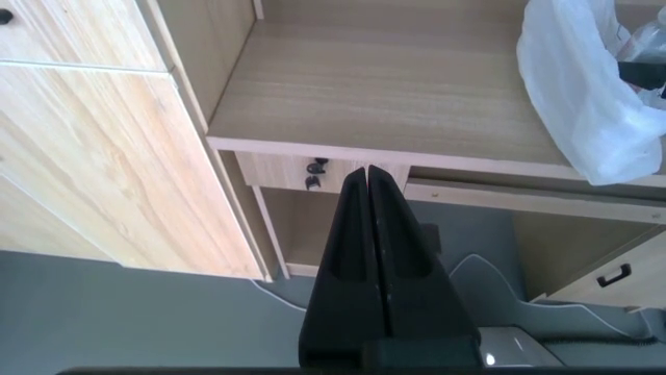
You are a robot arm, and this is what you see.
camera to the spot at pixel (x=187, y=301) distance pls
In centimetres, please. Round it. Digits only.
114
What's the depth of the spot at pixel (x=16, y=203) in this frame, in centimetres? Round it. Digits only.
79
Is the spot at pixel (x=149, y=306) located more distant from the camera compared to the spot at pixel (x=322, y=89)?
yes
How far does the camera sit from the spot at pixel (x=172, y=133), in centimetres? Round it. Digits only.
54
How far does the camera sit from the spot at pixel (x=185, y=293), in centimetres? Round it. Digits only.
116
Give me the range from the camera to the spot at pixel (x=190, y=116). In centimetres, please. Round it. Digits only.
51
